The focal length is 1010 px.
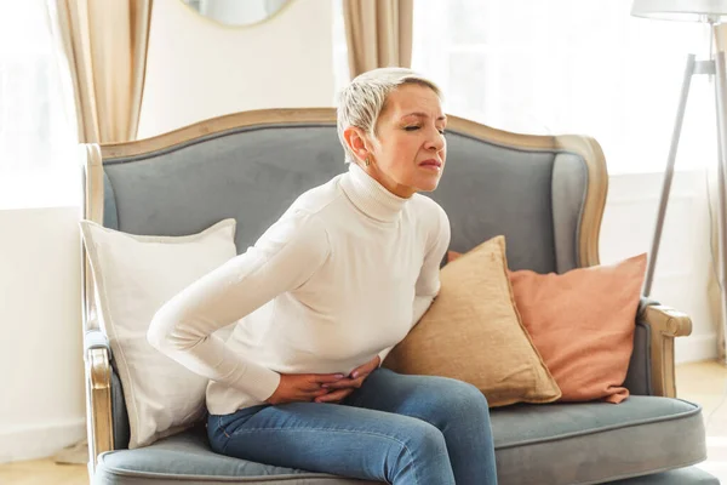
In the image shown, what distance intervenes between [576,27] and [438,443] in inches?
109

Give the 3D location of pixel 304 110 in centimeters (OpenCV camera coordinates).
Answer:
(-16, -35, 267)

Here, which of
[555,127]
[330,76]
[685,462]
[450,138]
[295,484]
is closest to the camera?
[295,484]

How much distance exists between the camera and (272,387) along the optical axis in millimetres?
1986

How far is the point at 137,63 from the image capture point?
123 inches

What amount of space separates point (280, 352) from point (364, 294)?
21 centimetres

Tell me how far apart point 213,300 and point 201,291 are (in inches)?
1.2

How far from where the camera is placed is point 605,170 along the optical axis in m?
2.74

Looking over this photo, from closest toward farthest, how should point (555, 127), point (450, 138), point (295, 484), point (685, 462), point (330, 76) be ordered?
point (295, 484), point (685, 462), point (450, 138), point (330, 76), point (555, 127)

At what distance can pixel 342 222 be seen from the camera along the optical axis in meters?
2.00

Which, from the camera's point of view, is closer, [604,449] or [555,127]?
[604,449]

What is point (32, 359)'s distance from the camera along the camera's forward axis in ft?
10.6

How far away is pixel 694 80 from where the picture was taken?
4371mm

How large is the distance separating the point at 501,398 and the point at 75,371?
158cm

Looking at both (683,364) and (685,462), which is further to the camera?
(683,364)

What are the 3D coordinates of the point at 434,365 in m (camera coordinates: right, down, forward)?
(0.16, 0.29, 2.35)

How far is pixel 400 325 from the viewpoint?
2.11 m

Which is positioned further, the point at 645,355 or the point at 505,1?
the point at 505,1

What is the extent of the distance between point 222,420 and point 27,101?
5.56ft

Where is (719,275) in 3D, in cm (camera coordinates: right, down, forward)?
(156, 15, 444)

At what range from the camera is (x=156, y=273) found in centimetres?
225

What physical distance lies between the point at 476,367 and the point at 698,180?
2.42 meters

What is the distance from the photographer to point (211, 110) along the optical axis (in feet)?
11.1
